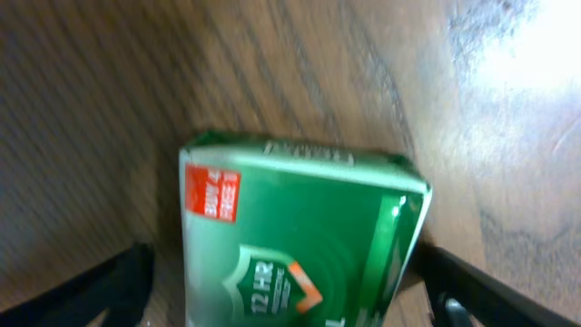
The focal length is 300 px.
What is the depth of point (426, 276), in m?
0.094
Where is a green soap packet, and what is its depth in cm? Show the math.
Location: (303, 212)
Edges: (183, 229), (419, 229)
Size in the image = 419 − 183 = 236 px
True size ≈ 5.3 cm
Depth = focal length × true size / size in the image = 300 × 5.3 / 236 = 6.7 cm
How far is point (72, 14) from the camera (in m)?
0.077
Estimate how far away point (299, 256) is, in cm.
6.5
